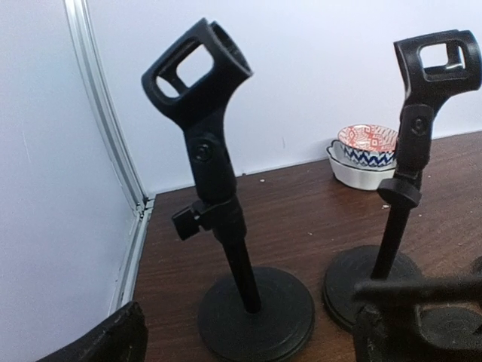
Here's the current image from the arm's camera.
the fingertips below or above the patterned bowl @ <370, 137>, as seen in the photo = below
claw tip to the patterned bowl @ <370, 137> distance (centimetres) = 43.8
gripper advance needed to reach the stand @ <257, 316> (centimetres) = 8.4
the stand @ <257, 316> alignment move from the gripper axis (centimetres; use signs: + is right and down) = [0.7, 10.9]
